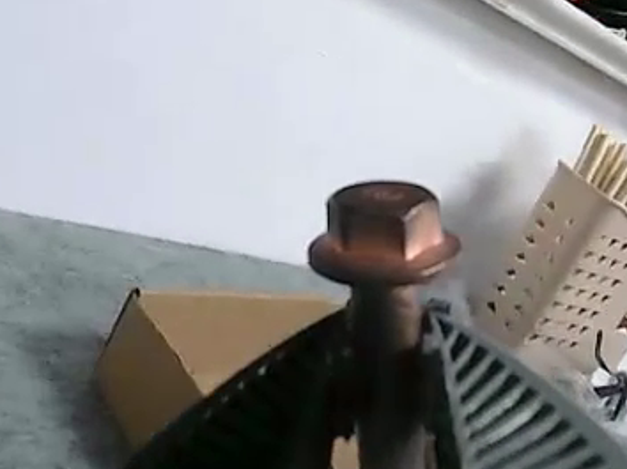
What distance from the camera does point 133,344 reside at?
36.1 cm

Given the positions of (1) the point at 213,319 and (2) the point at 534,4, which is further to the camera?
(2) the point at 534,4

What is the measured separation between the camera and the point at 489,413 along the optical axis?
98 mm

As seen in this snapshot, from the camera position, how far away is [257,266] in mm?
573

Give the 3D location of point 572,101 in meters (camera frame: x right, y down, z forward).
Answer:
(0.222, -0.114, 0.662)

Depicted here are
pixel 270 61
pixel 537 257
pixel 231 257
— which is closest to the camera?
pixel 270 61

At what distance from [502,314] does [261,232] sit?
0.682 ft

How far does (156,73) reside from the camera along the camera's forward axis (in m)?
0.486

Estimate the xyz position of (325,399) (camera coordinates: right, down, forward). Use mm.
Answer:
(2, 22, 108)

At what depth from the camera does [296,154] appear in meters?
0.561

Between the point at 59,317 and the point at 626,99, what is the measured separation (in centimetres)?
51.6

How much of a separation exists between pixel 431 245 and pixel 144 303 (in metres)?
0.281

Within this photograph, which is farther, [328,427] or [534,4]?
[534,4]

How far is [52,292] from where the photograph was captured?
43.1 centimetres

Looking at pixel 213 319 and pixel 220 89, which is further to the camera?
pixel 220 89

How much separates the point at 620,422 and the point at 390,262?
0.530 metres

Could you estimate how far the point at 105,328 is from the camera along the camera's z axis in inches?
16.68

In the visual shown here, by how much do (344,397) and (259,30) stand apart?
41.7cm

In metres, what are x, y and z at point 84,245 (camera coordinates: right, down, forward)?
(-0.133, 0.006, 0.492)

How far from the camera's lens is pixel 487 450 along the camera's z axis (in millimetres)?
94

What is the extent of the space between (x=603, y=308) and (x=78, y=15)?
439 millimetres

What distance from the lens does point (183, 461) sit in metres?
0.100

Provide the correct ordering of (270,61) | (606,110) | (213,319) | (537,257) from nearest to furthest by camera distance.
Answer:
(213,319) < (270,61) < (537,257) < (606,110)
